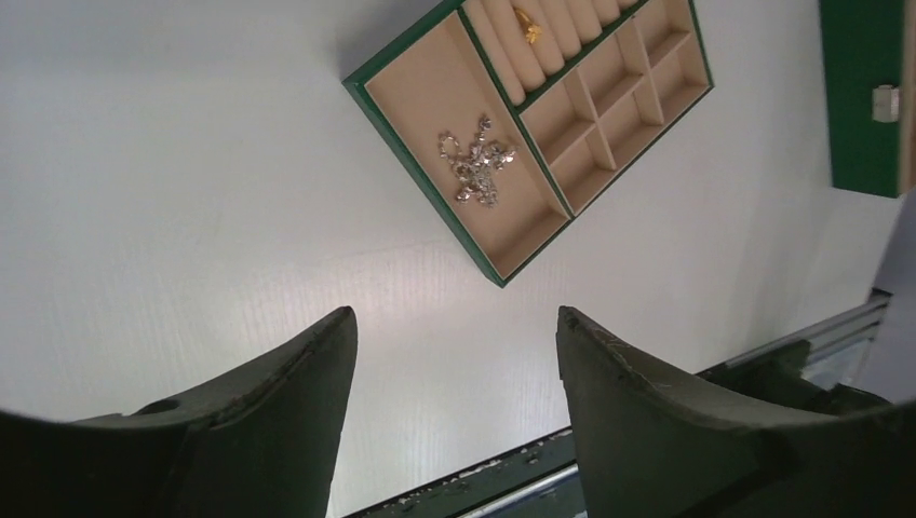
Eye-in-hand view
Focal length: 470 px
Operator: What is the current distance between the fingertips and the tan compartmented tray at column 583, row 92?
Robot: The fingertips are 201 mm from the tan compartmented tray at column 583, row 92.
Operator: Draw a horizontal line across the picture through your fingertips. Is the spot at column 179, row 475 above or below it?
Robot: The spot at column 179, row 475 appears below the fingertips in the picture.
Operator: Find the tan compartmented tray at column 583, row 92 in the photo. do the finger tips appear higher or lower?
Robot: The finger tips are lower in the photo.
